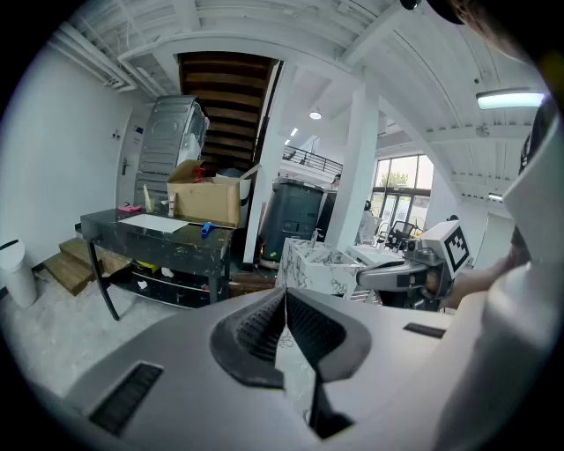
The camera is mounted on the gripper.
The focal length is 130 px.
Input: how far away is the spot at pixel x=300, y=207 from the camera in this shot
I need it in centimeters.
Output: 138.8cm
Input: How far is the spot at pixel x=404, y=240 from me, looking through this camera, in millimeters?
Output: 1993mm
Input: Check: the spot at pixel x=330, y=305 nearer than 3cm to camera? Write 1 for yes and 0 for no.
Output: 0
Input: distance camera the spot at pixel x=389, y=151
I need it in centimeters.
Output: 469.0cm
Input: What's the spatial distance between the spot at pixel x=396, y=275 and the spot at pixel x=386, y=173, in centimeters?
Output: 820.0cm
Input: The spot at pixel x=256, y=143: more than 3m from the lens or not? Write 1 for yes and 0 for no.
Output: 0
